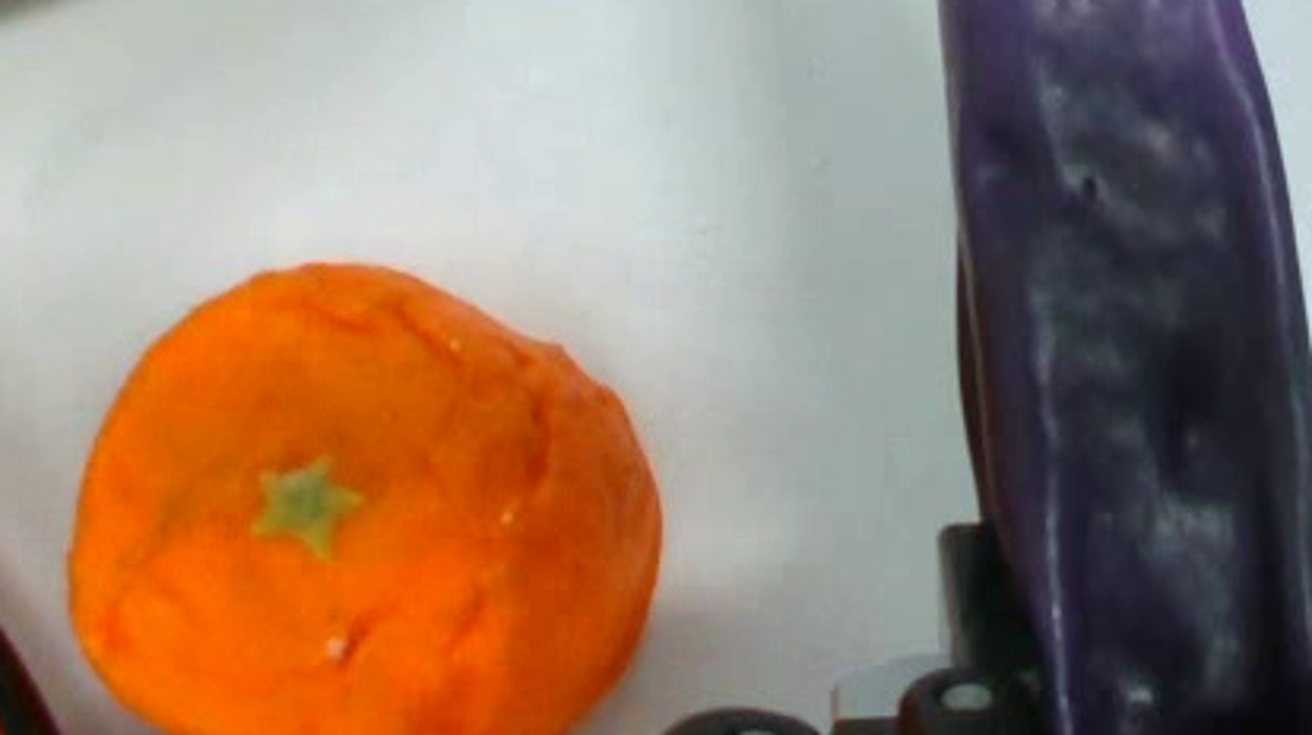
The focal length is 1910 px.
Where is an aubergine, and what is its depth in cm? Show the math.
Position in the image: (1120, 378)
Endpoints: (962, 304), (1293, 267)
Size in the image = √((1293 − 962)² + (304 − 267)²) = 333 px
True size ≈ 2.8 cm
Depth = focal length × true size ÷ size in the image = 1910 × 2.8 ÷ 333 = 16.1 cm
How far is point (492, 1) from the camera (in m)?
0.244
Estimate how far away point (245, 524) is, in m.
0.191
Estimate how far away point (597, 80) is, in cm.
24.3
